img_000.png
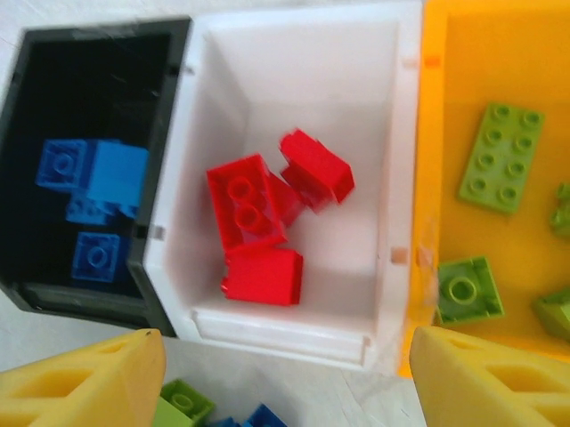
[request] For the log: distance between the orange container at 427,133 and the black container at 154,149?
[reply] 13.3 centimetres
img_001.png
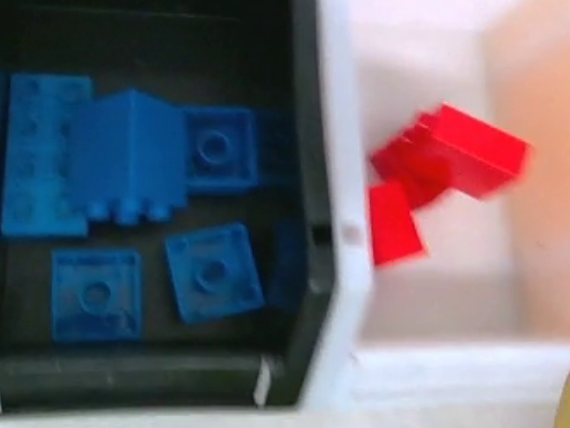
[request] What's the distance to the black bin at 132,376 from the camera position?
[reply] 22.8 centimetres
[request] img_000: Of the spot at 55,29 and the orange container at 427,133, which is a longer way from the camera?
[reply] the spot at 55,29
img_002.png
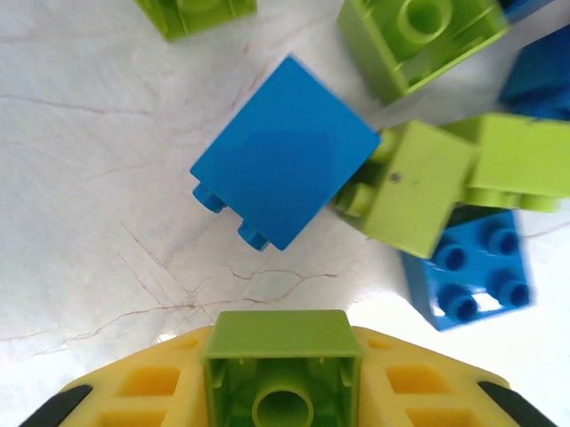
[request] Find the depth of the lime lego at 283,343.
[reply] 7.3 centimetres
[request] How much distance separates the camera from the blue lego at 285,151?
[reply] 8.7 centimetres
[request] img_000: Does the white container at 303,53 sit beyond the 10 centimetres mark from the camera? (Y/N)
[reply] Y
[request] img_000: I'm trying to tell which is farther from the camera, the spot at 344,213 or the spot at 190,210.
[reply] the spot at 344,213
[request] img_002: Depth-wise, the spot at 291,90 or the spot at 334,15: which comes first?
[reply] the spot at 291,90
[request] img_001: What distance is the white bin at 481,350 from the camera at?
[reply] 25.9 centimetres
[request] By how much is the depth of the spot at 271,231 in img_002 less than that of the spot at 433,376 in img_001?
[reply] 16.7 centimetres
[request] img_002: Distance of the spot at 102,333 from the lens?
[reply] 12.3 centimetres
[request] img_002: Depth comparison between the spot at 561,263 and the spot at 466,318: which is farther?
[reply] the spot at 561,263
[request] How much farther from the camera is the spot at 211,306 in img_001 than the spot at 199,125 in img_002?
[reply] 14.1 centimetres
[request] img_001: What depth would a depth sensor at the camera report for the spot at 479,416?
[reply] 30.3 centimetres
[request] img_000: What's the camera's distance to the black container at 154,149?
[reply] 18.2 centimetres
